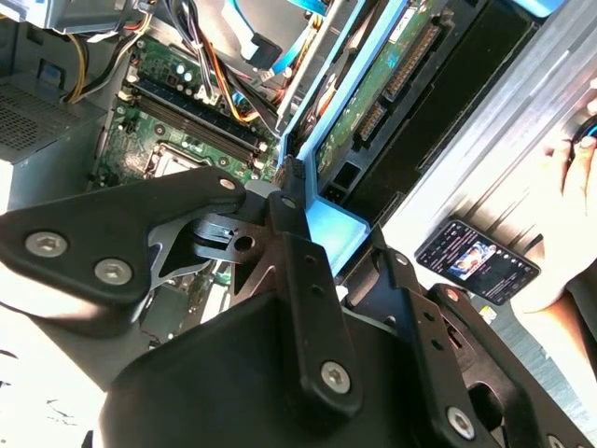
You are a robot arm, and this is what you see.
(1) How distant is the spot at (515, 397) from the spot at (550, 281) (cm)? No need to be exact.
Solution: approximately 51 cm
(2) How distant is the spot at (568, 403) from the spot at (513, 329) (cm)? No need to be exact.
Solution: approximately 75 cm
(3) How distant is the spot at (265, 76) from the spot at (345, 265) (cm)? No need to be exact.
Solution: approximately 25 cm
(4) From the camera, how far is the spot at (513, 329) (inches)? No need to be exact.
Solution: approximately 68 in
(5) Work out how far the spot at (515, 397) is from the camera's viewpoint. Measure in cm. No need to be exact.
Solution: approximately 9 cm
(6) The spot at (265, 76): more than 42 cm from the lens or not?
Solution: nope
